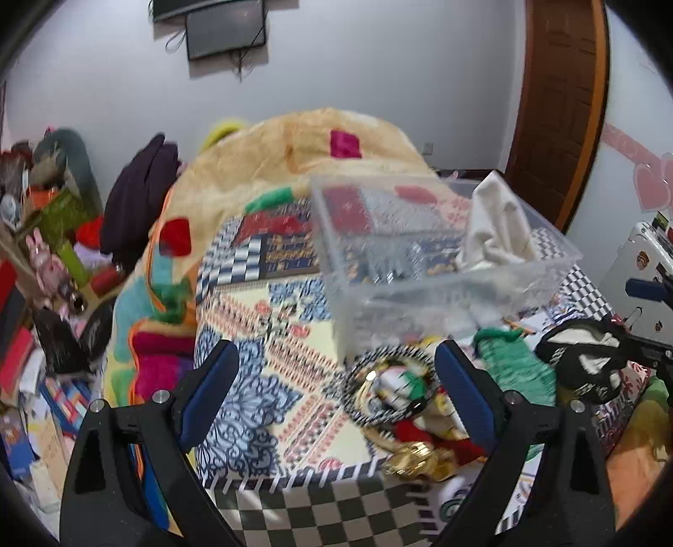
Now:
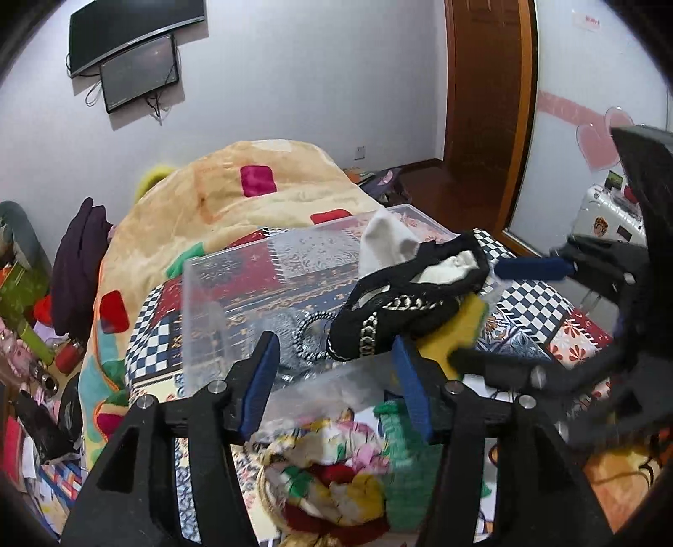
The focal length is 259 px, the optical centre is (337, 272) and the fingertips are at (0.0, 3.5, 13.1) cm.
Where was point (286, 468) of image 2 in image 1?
[404, 372]
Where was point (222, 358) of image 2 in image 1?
[327, 273]
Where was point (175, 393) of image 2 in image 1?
[268, 301]
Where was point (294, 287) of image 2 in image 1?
[387, 237]
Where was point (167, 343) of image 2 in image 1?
[258, 258]
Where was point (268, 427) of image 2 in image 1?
[373, 339]
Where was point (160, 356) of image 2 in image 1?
[250, 268]
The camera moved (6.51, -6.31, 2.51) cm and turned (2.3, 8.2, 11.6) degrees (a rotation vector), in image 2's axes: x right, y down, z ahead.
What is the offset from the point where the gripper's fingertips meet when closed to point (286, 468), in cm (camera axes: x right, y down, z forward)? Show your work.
Same point in image 1: (404, 372)
Lens distortion: too large to triangulate
Depth by eye ≈ 12.7 cm
Right of the camera ≈ -3.3 cm
Down from the camera ≈ 12.5 cm
From the fingertips = (right, down, depth) - fingertips = (-3.3, 12.5, 12.7) - (0.0, 3.5, 13.1) = (-3.3, 9.0, -0.4) cm
If I closed now, would that point be between the fingertips? no
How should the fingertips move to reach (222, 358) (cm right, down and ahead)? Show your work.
Same point in image 1: (327, 273)
Lens distortion: too large to triangulate
Depth by eye ≈ 21.5 cm
Right of the camera ≈ -10.7 cm
Down from the camera ≈ 8.0 cm
From the fingertips = (right, down, depth) - fingertips = (-10.7, 8.0, 21.5) - (0.0, 3.5, 13.1) = (-10.7, 4.5, 8.4) cm
If I closed now, would that point be between the fingertips? no
